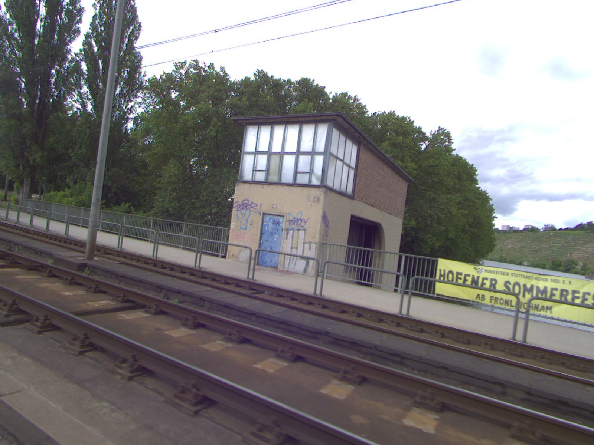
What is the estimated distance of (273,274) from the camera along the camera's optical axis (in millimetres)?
12143

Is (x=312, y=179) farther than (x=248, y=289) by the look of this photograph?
Yes

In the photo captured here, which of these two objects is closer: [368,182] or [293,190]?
[293,190]

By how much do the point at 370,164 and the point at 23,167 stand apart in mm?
36863

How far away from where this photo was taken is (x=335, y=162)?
568 inches

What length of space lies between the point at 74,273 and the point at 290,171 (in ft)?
27.5

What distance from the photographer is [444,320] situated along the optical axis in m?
8.36

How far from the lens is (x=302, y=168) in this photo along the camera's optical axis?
532 inches

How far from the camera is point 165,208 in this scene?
38418mm

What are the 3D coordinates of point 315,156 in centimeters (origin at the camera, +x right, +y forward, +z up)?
(65, 1319, 225)

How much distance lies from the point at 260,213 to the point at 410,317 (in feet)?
24.4

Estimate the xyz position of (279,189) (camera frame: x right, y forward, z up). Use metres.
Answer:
(-0.66, 13.73, 1.19)

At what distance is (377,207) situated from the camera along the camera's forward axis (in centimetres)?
1829

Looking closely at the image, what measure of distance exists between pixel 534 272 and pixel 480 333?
3.39 m

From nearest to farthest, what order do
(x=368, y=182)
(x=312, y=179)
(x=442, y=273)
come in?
(x=442, y=273) < (x=312, y=179) < (x=368, y=182)

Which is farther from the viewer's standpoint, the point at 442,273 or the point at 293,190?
the point at 293,190

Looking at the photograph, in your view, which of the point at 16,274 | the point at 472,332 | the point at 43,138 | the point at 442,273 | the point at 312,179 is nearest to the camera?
the point at 16,274

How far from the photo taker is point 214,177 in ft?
144

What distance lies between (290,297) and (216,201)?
37.7 m

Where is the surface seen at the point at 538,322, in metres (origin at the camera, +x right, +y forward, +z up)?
(6.19, 9.70, -2.47)

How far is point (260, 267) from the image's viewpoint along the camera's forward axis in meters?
13.6

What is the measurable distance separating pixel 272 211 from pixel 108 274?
7.53m

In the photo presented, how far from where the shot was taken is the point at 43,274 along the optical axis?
652 cm
